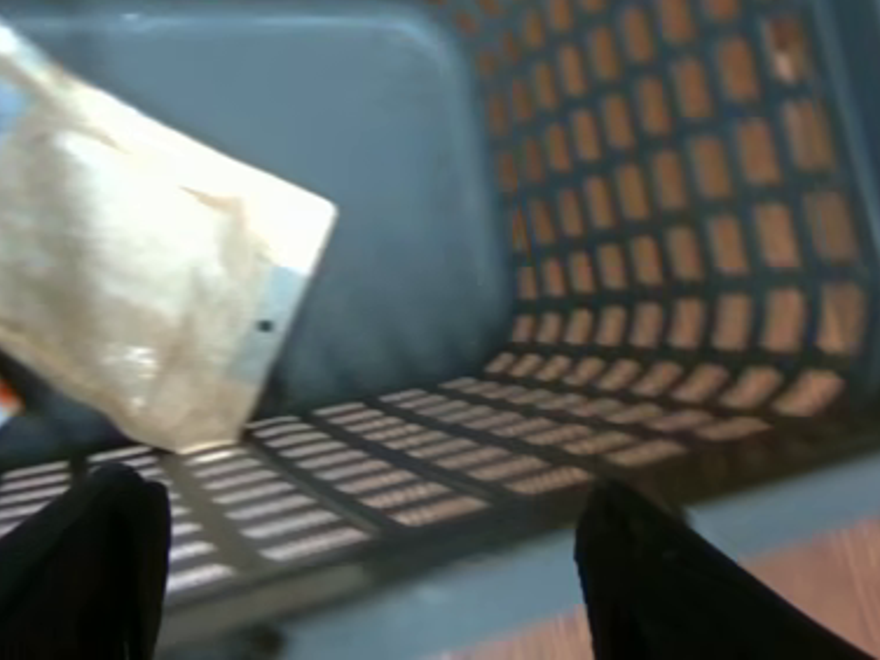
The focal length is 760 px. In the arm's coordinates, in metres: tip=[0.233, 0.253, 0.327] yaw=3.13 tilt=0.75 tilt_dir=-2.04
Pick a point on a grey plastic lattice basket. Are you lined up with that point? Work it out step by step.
Grey plastic lattice basket: pixel (567, 31)
Where the gripper would land if lowered vertically: (133, 424)
Offset right in the picture: about 0.194 m
Offset up in the picture: about 0.196 m
Picture right, in the arm's axes = (cos(yaw), sin(yaw)) = (cos(3.13), sin(3.13)) = (-1.000, 0.012)
Picture up, in the arm's axes = (-sin(yaw), cos(yaw)) = (-0.012, -1.000)
Move = offset right * picture right + offset up * picture up = 0.194 * (-1.000, 0.012) + 0.196 * (-0.012, -1.000) = (-0.196, -0.194) m
Goal = tip + move = (0.233, 0.253) + (-0.196, -0.194) = (0.037, 0.059) m
Length of the move = sqrt((-0.196)^2 + (-0.194)^2) = 0.276 m
Lined up (within 0.02 m)? 0.276 >= 0.02, so no
